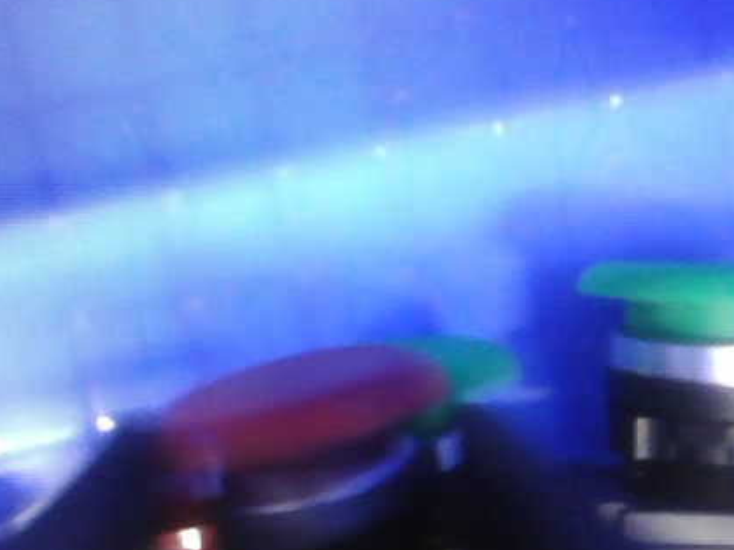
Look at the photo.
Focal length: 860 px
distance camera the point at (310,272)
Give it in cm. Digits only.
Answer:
16.2
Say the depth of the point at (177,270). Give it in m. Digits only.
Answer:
0.160
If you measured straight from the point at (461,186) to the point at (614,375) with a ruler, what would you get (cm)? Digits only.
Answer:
4.5
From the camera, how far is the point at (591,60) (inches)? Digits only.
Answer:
6.7
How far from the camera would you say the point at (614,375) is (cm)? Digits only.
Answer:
14.7
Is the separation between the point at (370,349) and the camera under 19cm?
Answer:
Yes.
